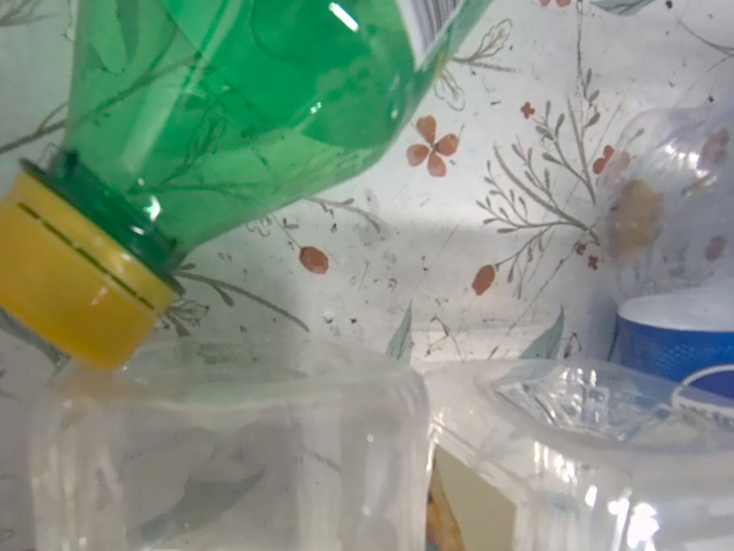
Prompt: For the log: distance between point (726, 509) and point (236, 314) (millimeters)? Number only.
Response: 95

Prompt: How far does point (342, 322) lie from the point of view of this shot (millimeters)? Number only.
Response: 131

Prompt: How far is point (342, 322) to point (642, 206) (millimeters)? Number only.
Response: 87

